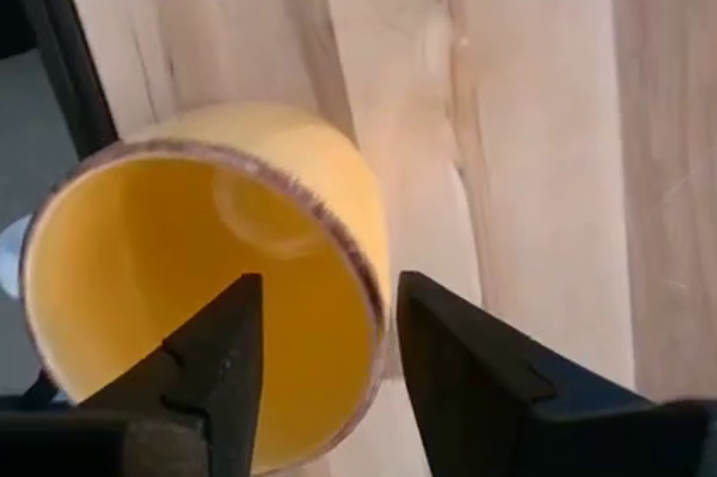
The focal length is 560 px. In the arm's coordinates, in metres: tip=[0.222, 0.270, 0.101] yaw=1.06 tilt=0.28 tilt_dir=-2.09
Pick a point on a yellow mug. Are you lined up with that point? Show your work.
Yellow mug: pixel (231, 194)
Going straight down, the gripper lands at: (362, 220)
Error right in the image ~ -0.057 m
Error up in the image ~ -0.016 m, ignoring height (the point only appears above the landing spot because of the viewpoint)
Image right, in the arm's axes = (cos(yaw), sin(yaw)) = (cos(1.06), sin(1.06)) = (0.489, 0.872)
Image up, in the arm's axes = (-sin(yaw), cos(yaw)) = (-0.872, 0.489)
Move = error right * image right + error up * image up = -0.057 * (0.489, 0.872) + (-0.016) * (-0.872, 0.489) = (-0.014, -0.058) m
New position = tip + move = (0.222, 0.270) + (-0.014, -0.058) = (0.208, 0.212) m
Length of the move = sqrt((-0.014)**2 + (-0.058)**2) = 0.060 m
Lined up (within 0.02 m)? 0.060 >= 0.02, so no
